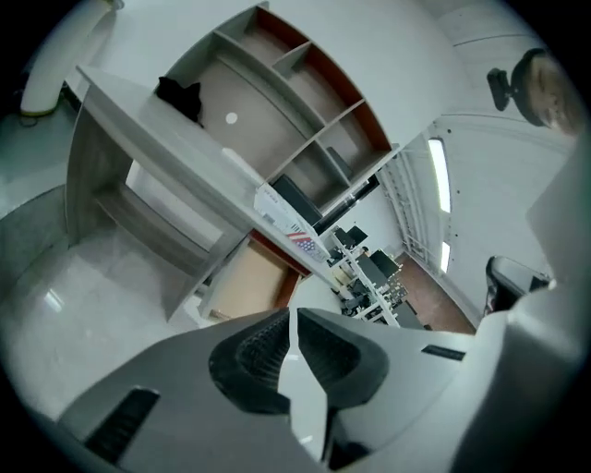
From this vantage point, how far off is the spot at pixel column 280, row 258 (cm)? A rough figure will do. The distance from the camera to the spot at pixel column 280, row 258 is 33 cm.
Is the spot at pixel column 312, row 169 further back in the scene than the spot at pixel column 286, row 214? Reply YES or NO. YES
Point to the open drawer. column 254, row 277
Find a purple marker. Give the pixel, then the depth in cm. This photo doesn't show any purple marker.
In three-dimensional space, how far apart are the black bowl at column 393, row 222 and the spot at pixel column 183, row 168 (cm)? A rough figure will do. No black bowl in view, so I can't say.
